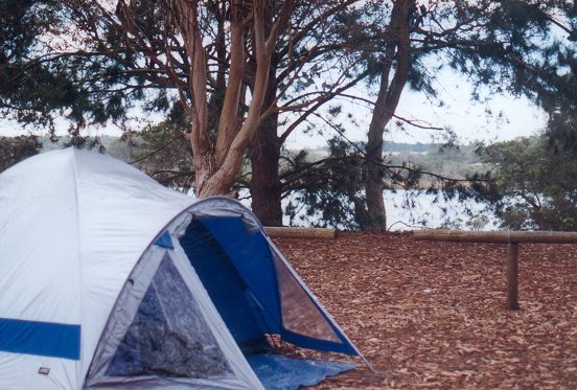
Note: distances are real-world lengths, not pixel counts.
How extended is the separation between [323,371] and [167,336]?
1.36 metres

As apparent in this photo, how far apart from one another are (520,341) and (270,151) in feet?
23.4

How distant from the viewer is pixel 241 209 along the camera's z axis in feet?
20.8

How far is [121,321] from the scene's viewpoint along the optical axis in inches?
212

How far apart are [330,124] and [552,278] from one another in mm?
5444

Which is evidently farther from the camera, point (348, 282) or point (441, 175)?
point (441, 175)

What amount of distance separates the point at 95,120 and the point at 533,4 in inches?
287

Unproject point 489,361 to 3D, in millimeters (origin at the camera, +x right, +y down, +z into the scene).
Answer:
(1657, 1369, 6566)

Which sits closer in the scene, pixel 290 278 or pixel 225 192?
pixel 290 278

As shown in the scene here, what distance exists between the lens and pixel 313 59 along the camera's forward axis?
40.6 feet

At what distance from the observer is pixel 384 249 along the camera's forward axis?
11702 mm

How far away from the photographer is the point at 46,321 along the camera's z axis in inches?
210

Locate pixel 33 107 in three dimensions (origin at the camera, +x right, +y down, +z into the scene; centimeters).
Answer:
(-398, -137, 1248)

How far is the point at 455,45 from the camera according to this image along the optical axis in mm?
13172

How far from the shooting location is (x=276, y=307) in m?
7.01

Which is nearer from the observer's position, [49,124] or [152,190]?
[152,190]

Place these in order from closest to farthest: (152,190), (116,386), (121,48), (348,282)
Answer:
(116,386), (152,190), (348,282), (121,48)

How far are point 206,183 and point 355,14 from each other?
11.2 ft

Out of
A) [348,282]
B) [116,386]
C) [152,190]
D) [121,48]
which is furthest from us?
[121,48]

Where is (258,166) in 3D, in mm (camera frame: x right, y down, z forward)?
(-515, -487, 13794)

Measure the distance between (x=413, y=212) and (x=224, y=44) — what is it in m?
4.96

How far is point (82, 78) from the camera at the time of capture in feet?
42.1

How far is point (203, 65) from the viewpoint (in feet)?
36.1
